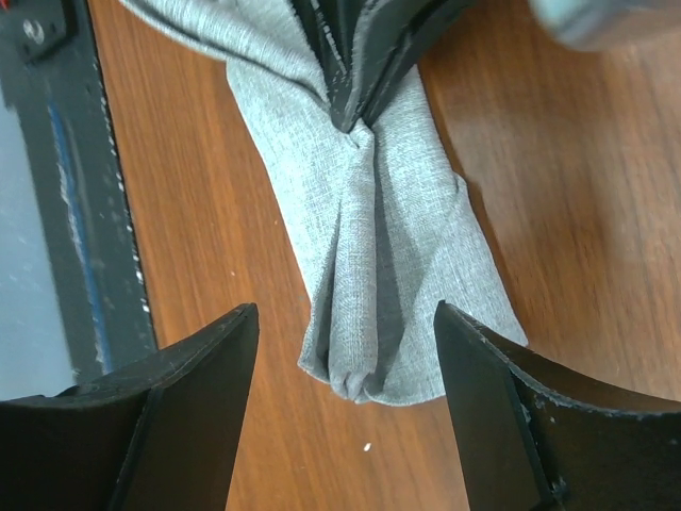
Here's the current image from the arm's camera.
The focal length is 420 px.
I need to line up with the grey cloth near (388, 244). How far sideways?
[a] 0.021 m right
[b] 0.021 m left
[a]
